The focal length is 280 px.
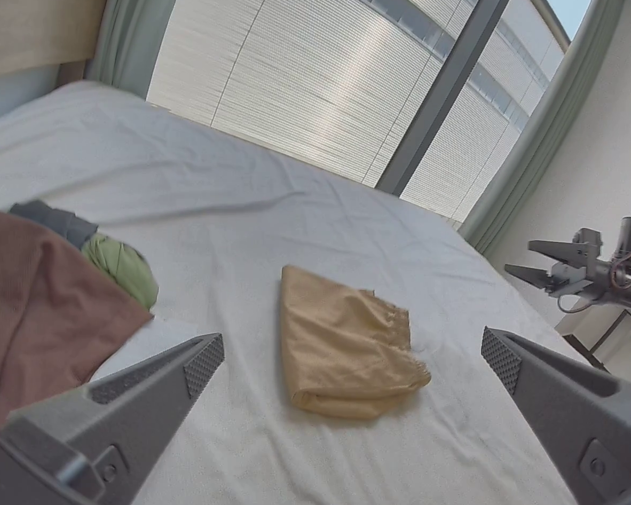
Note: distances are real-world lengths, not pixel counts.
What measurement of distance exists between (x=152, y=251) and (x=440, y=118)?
1.474 meters

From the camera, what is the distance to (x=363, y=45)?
1.073m

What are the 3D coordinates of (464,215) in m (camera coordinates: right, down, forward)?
(1.065, -0.240, 1.808)

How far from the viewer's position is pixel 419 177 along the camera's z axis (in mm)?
1546

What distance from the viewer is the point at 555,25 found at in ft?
3.516

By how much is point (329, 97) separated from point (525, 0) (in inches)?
58.56

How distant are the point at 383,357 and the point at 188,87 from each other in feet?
4.030

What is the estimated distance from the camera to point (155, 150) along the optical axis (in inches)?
26.29

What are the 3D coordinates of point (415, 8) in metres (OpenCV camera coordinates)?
(0.481, -1.206, 0.990)

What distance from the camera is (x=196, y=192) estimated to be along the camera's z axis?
0.616 m

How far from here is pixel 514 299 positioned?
101.2 centimetres

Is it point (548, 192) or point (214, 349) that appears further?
point (548, 192)

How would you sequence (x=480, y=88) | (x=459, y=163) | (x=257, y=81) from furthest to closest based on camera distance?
(x=459, y=163) > (x=480, y=88) > (x=257, y=81)

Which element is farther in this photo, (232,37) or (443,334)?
(232,37)

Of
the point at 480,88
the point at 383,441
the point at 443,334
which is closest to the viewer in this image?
the point at 383,441

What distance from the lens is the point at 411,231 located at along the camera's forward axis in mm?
1107

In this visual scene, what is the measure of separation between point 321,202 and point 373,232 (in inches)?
8.04

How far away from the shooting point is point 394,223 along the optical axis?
1104 millimetres

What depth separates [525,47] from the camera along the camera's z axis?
113.6 centimetres

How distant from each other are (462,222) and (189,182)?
1.826 metres

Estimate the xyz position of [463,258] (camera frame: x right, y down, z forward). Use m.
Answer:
(0.654, 0.045, 1.142)

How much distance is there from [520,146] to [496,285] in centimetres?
111.5

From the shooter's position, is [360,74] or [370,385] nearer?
[370,385]
